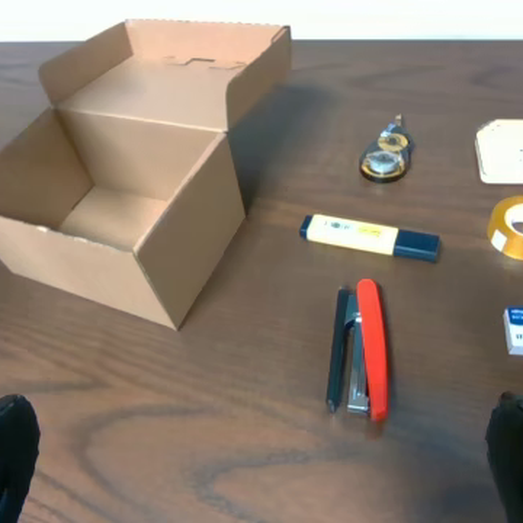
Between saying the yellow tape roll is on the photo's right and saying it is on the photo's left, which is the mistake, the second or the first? the second
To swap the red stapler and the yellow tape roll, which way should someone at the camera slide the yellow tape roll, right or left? left
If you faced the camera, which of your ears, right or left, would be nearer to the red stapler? left
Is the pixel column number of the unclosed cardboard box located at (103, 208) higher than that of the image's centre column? no
